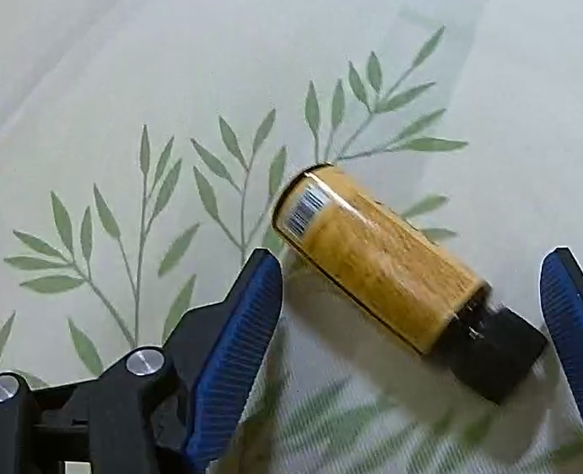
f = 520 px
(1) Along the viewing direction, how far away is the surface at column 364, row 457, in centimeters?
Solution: 11.3
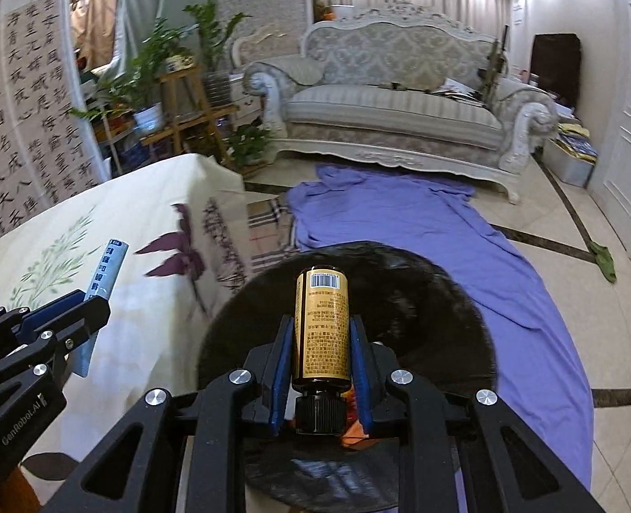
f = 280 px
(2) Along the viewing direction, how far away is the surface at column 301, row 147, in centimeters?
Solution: 164.9
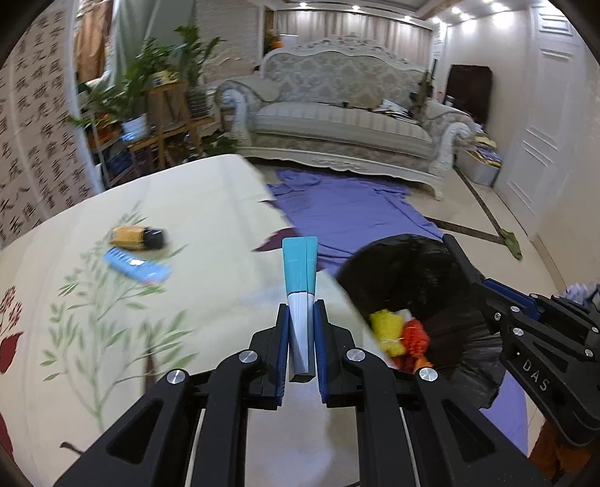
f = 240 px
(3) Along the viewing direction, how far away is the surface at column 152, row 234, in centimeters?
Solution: 20.1
